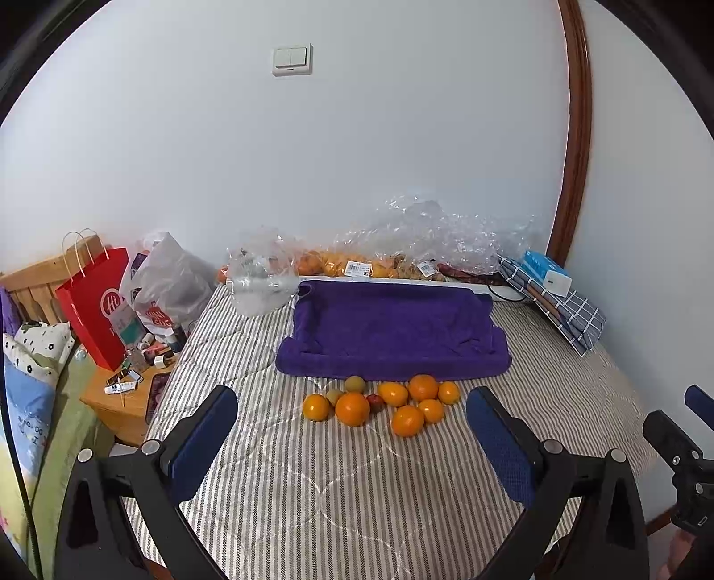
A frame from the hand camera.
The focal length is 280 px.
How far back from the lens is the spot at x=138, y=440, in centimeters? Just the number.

44.9

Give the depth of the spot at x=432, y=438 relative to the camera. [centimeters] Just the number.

30.9

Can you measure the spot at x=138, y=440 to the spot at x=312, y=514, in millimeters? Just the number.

528

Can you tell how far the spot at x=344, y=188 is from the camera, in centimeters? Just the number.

60.5

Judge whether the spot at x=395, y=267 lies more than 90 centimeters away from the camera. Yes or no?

no

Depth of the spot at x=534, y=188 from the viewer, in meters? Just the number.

0.609

